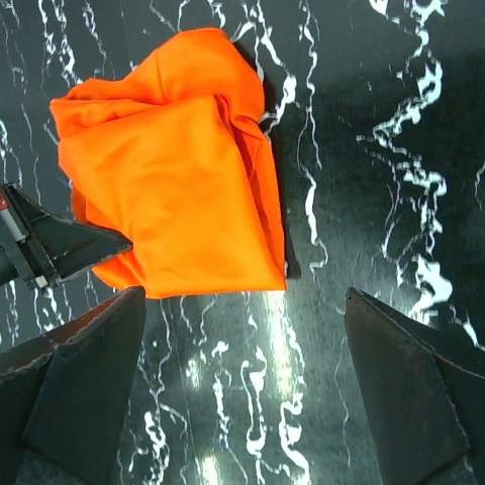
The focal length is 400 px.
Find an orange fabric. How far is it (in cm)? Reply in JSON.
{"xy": [165, 152], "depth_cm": 33.0}
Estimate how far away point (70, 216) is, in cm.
44.8
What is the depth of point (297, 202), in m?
0.340
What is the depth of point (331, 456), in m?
0.374
